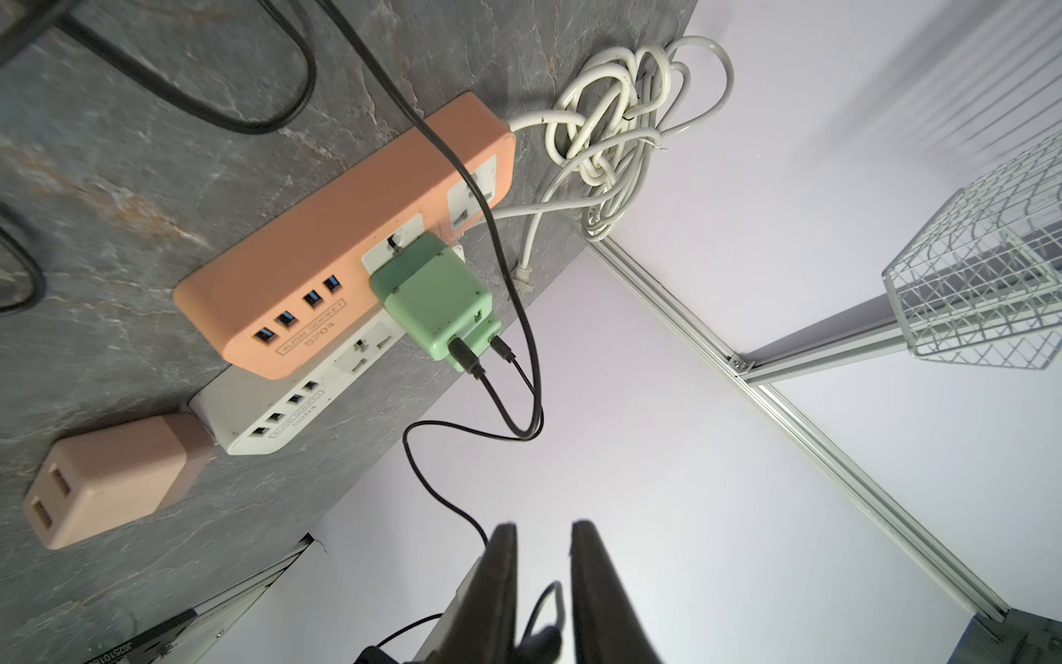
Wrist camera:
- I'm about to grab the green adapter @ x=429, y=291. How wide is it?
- 4.0 centimetres
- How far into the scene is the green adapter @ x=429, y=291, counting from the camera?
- 17.7 centimetres
